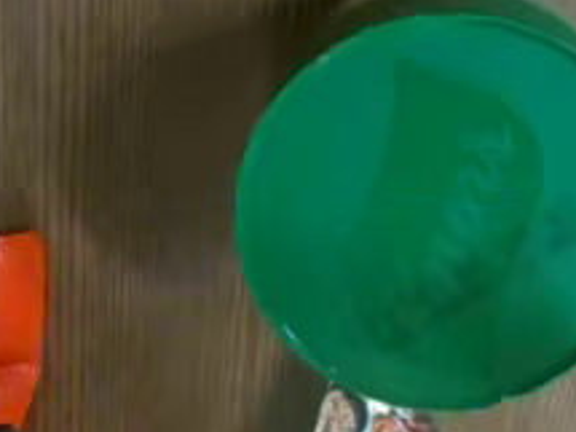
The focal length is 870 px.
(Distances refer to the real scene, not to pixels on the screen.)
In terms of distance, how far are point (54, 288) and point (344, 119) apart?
0.448 feet

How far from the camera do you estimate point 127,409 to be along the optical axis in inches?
10.02

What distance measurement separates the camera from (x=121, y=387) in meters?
0.25

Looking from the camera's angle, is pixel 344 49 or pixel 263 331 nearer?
pixel 344 49

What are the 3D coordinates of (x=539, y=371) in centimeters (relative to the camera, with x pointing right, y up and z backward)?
(4.1, -2.5, -13.8)

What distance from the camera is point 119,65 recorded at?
0.22 metres

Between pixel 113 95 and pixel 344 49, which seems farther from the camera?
pixel 113 95

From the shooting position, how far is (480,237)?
0.13 metres

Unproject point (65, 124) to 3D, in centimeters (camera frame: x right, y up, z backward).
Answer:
(-5.1, 2.2, -22.6)

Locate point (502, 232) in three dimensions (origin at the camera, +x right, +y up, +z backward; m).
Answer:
(0.033, -0.003, -0.131)

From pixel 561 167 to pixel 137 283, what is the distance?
0.458 ft

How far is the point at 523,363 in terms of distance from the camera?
138 mm

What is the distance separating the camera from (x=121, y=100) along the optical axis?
0.22 metres

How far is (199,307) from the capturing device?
0.24 meters

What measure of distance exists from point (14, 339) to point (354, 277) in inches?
4.97

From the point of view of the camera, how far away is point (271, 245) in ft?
0.45

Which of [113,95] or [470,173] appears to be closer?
[470,173]

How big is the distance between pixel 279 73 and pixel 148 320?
76mm

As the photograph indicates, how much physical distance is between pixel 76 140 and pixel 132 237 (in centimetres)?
2.8

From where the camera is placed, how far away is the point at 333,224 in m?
0.13

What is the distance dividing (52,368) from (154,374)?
26 millimetres
